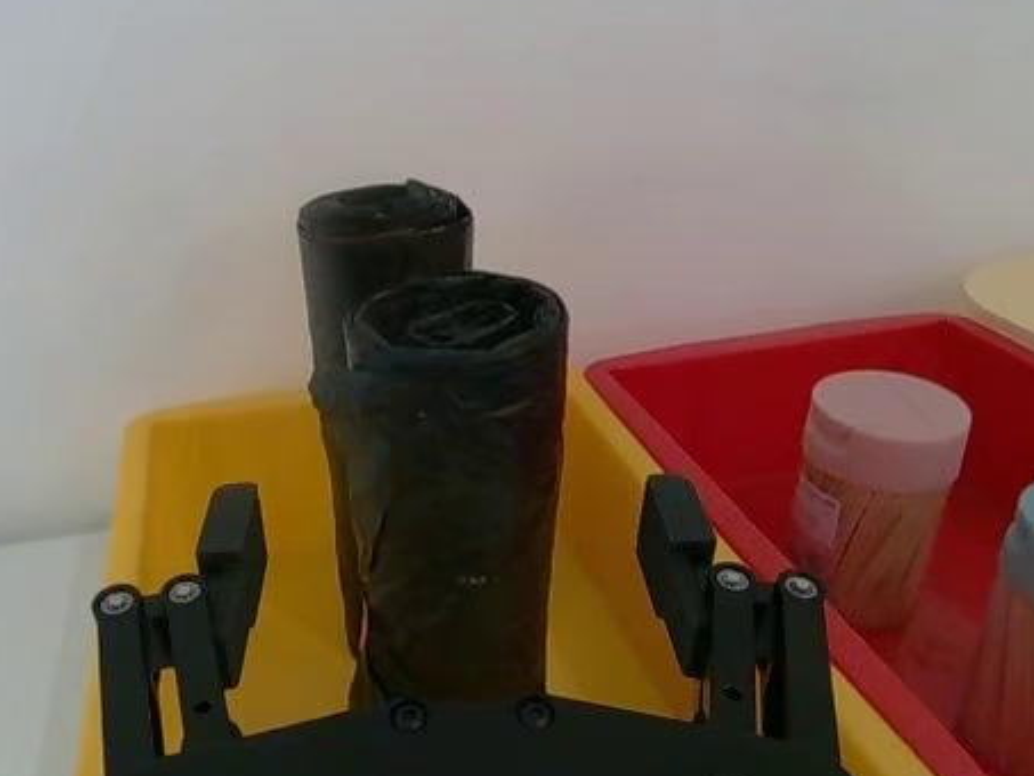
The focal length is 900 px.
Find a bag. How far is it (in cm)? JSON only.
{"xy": [455, 437], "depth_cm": 17.1}
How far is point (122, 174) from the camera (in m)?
0.33
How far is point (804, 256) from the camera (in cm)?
41.8
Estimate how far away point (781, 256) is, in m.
0.41
